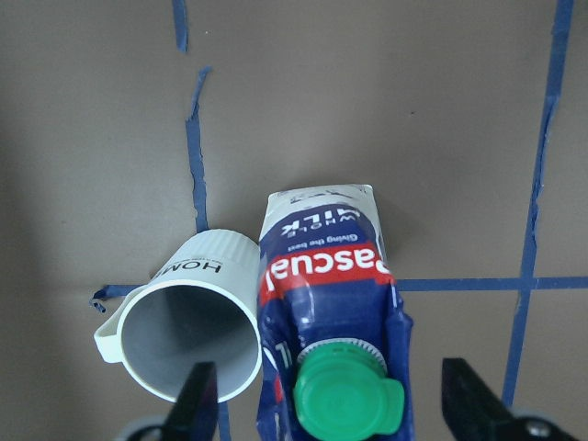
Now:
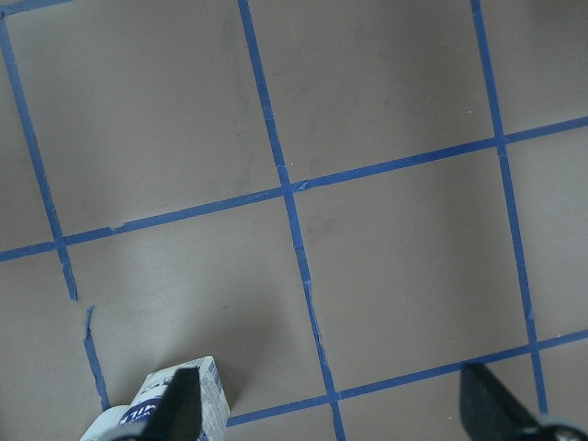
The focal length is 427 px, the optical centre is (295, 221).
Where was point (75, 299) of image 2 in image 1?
[184, 49]
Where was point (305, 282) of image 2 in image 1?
[550, 97]
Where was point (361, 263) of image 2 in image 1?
out of view
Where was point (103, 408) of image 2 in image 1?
[197, 229]
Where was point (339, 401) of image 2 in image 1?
[533, 291]
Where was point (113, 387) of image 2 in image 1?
[216, 202]
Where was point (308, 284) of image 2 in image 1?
[553, 101]
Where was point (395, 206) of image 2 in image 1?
out of view
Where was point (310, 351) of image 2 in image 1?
[519, 210]
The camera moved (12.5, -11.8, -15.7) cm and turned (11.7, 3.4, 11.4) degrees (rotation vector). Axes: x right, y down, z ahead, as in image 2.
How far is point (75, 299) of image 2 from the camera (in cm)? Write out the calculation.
Match in image 1: (184, 49)
Lens distortion: small
Without the rotation = (184, 49) rotated by (-11.7, -3.4, -11.4) degrees = (141, 167)
Shift in y = 167 - 299 = -132 px
Pixels from centre = 167 - 221 = -54 px
Depth = (focal length * move down - pixels from centre * move ahead) / shift = (427 * (-11.8) - (-54) * (-15.7)) / (-132) = (-5038.6 - 847.8) / (-132) = -5886.4 / (-132) = 44.6 cm
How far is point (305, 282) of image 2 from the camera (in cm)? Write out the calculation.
Match in image 1: (550, 97)
Lens distortion: small
Without the rotation = (550, 97) rotated by (-11.7, -3.4, -11.4) degrees = (487, 148)
Shift in x = 487 - 305 = 182 px
Pixels from centre = 487 - 295 = 192 px
Depth = (focal length * move right - pixels from centre * move ahead) / shift = (427 * 12.5 - 192 * (-15.7)) / 182 = (5337.5 - (-3014.4)) / 182 = 8351.9 / 182 = 45.9 cm
